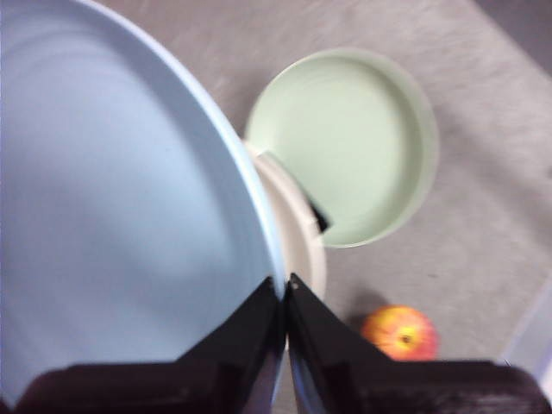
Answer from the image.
Question: So which is further, pixel column 304, row 77 or pixel column 215, row 368?
Answer: Pixel column 304, row 77

Question: Check: pixel column 238, row 400 nearer than 4 centimetres to camera? Yes or no?
Answer: No

Question: I want to know how far pixel column 158, row 269 is from the camera. Round it. Write numbers in words.
Answer: Sixteen centimetres

Question: So how far away from us is pixel column 510, row 220 in this picture? Round it. Write numbers in words.
Answer: Fifty-seven centimetres

Question: How far away from the viewer does pixel column 531, row 277 sit? Round it. Write numbers in words.
Answer: Fifty-four centimetres

Question: What's the distance from my viewpoint to pixel column 529, row 197? Round it. Write numbers in words.
Answer: Sixty centimetres

Question: Taking depth into account, what's the distance between pixel column 531, row 277 and pixel column 158, row 269? Round it. Write numbers in words.
Answer: Fifty-five centimetres

